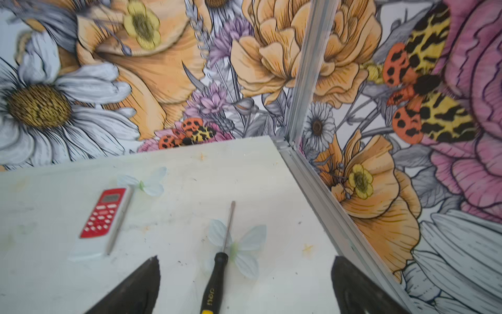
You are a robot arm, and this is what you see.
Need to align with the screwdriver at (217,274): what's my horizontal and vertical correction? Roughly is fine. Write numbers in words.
Left: two inches, down: six inches.
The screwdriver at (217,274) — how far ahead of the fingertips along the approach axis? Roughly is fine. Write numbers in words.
Four inches.
